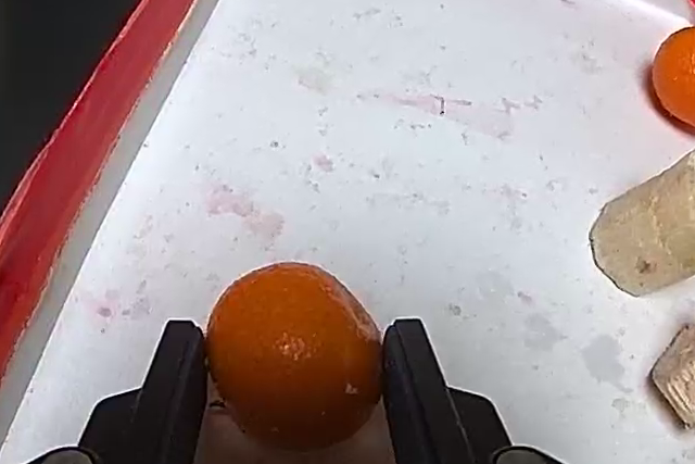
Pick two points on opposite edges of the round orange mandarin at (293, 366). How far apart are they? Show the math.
Real size ≈ 3.5 cm
Opposite edges: (293, 262), (293, 451)
Size in pixels = 451 - 262 = 189 px
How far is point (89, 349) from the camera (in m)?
0.14
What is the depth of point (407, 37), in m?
0.21
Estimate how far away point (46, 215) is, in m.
0.14
